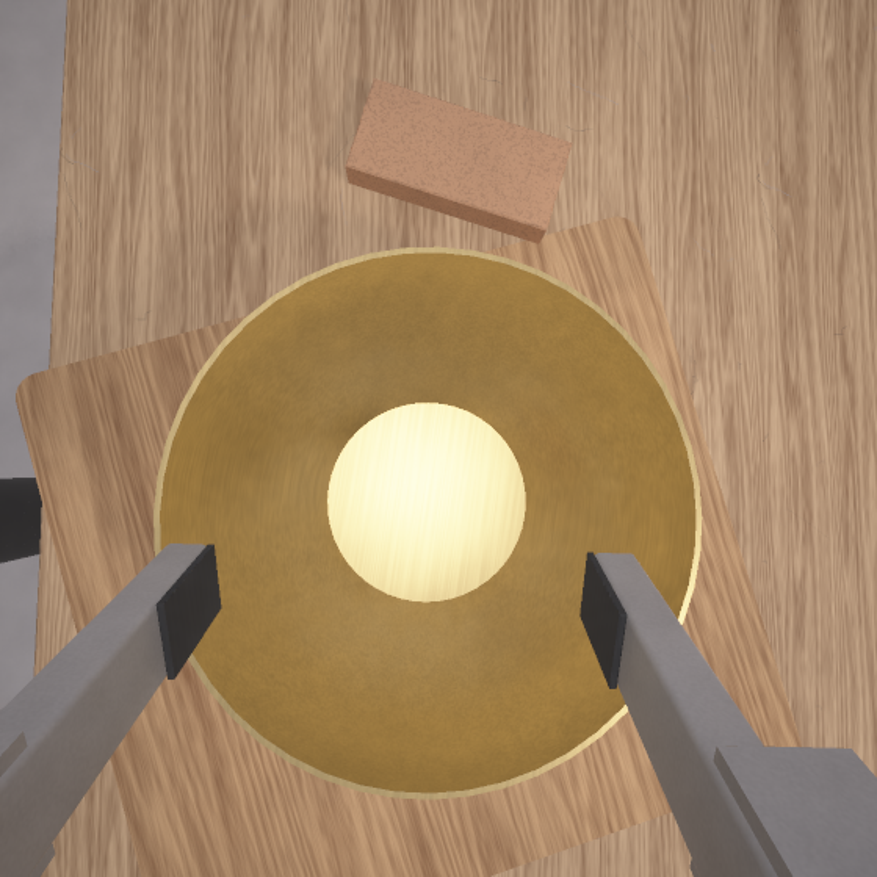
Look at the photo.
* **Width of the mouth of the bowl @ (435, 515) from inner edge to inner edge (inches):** 7.1 inches
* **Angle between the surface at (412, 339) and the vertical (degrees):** 35 deg
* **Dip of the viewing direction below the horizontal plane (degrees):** 85 deg
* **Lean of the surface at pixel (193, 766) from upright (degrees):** 90 deg
